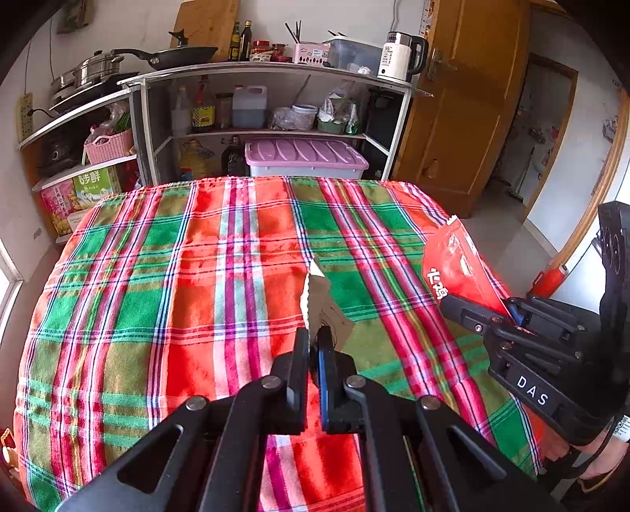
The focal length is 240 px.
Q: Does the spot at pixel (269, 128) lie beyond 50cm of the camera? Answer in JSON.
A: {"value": true}
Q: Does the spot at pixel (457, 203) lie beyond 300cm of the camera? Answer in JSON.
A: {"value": false}
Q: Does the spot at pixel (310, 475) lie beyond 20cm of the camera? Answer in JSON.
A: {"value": false}
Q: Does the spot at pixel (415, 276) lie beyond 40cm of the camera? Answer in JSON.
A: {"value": false}
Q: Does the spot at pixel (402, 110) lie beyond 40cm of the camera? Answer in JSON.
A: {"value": true}
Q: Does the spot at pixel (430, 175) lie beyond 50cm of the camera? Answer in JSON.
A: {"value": true}
